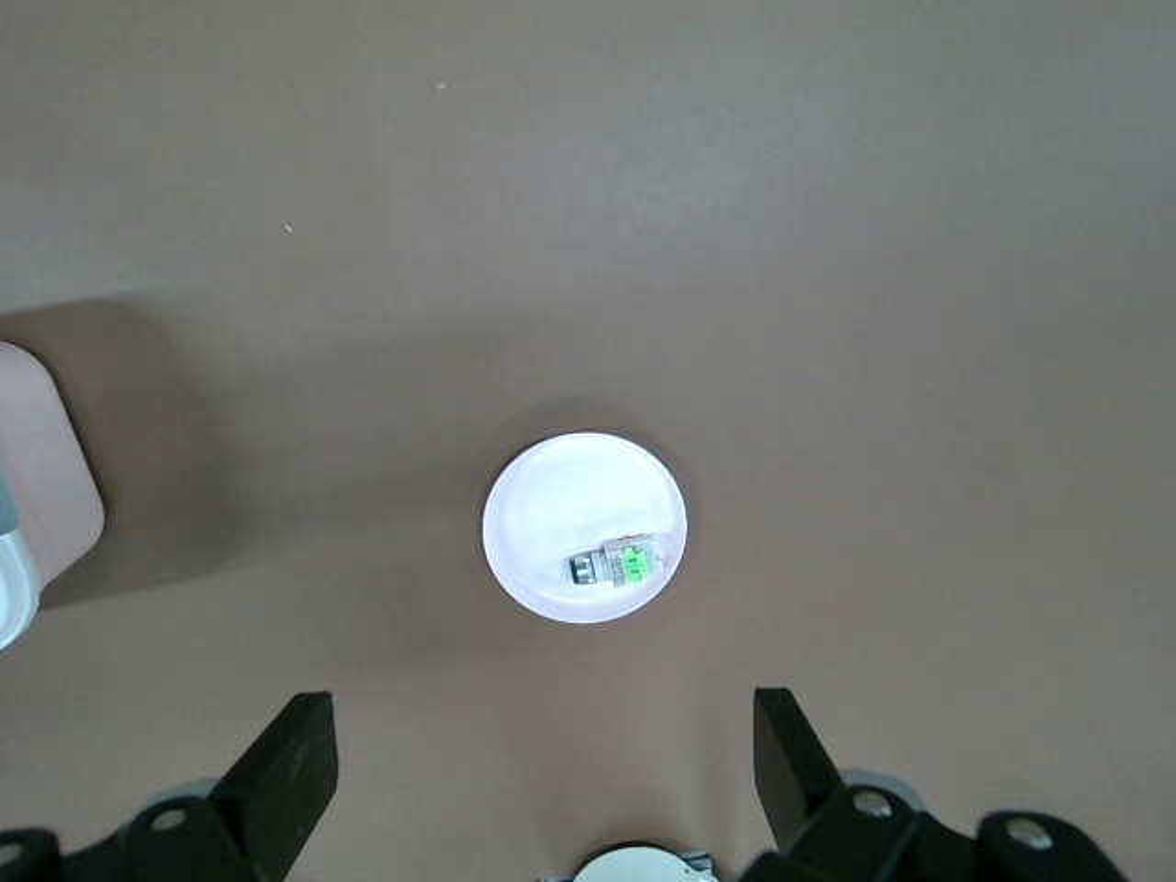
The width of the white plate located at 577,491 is 18.4 cm.
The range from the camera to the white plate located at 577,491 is 64.5 cm.
